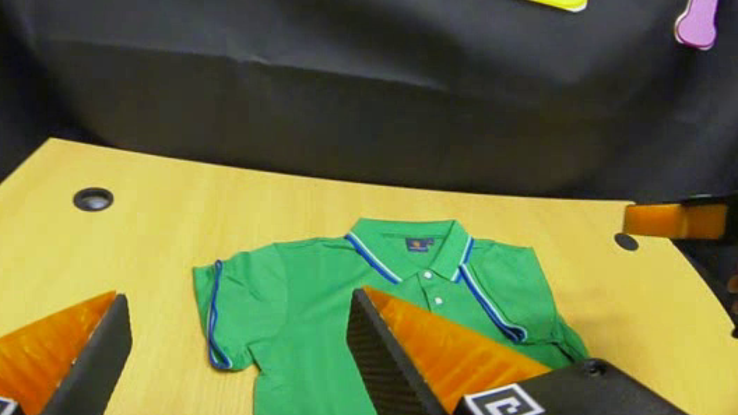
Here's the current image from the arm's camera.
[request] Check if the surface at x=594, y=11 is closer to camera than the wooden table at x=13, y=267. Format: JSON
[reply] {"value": false}
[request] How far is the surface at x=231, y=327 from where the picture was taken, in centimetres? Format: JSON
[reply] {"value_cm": 38.6}
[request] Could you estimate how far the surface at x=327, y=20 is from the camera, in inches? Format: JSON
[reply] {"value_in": 20.8}
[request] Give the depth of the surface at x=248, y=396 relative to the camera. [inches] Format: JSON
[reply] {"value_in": 13.0}
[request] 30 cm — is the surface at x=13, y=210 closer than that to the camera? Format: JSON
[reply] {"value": false}
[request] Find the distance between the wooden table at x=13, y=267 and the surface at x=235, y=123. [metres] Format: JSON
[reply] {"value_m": 0.374}
